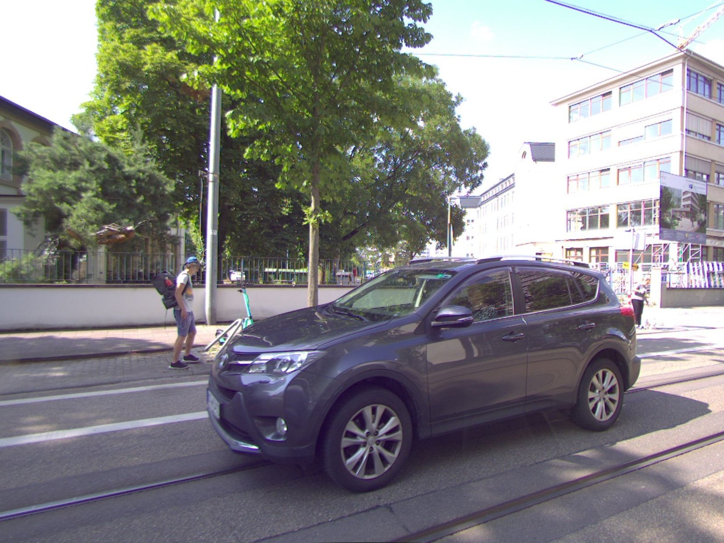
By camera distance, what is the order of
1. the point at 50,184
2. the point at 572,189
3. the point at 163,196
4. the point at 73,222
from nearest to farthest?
the point at 73,222 → the point at 50,184 → the point at 163,196 → the point at 572,189

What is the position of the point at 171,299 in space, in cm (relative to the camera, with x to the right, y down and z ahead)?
(-297, 42, 705)

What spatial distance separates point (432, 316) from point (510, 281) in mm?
1155

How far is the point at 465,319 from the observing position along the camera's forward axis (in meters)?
3.37

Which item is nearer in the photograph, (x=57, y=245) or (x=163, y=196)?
(x=57, y=245)

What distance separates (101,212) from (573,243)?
47369mm

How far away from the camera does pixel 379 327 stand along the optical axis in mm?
3170

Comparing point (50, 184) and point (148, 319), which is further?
point (50, 184)

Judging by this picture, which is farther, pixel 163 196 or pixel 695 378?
pixel 163 196

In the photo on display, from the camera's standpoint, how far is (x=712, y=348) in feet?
29.9

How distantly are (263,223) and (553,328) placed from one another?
17852mm

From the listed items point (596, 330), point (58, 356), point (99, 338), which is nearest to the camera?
point (596, 330)

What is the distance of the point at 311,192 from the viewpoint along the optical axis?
8905 millimetres

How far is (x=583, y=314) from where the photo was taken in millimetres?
4243

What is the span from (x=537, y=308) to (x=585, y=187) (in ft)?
164

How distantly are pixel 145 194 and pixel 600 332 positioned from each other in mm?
16085

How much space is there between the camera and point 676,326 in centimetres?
1409

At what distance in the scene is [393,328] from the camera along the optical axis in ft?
10.6

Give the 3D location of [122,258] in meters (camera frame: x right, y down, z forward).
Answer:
(-7.90, -0.40, 14.92)

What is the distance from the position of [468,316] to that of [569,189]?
52.1 metres

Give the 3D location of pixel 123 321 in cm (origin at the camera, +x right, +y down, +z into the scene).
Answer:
(-579, 117, 1095)

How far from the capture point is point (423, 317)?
3451mm

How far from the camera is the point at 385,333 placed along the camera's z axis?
3.26m
